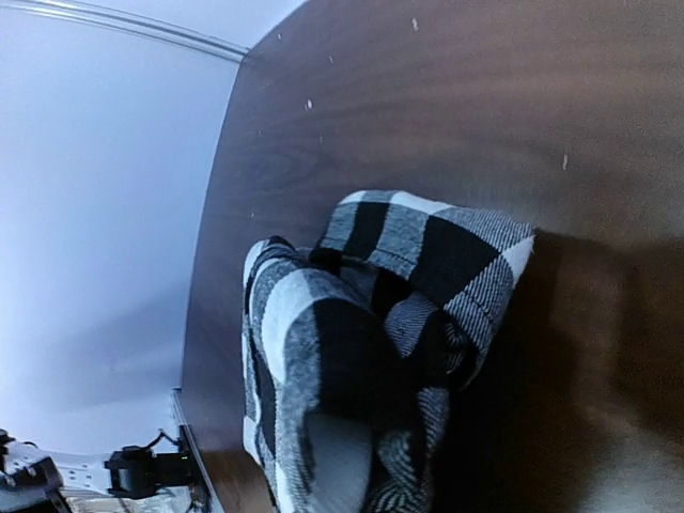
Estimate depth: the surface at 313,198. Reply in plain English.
From the viewpoint of this photo, the surface at 313,198 is 10.7 in away.

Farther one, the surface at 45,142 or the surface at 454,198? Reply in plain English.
Between the surface at 454,198 and the surface at 45,142, the one that lies farther from the camera is the surface at 45,142.

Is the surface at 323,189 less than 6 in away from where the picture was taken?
no

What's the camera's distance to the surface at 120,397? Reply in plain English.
From the lens, the surface at 120,397 is about 24.3 in away.

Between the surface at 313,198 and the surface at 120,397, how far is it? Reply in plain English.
The surface at 313,198 lies at a distance from the surface at 120,397 of about 26.0 in.

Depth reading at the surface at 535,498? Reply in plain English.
Along the camera's viewing axis, the surface at 535,498 is 4.2 in out.

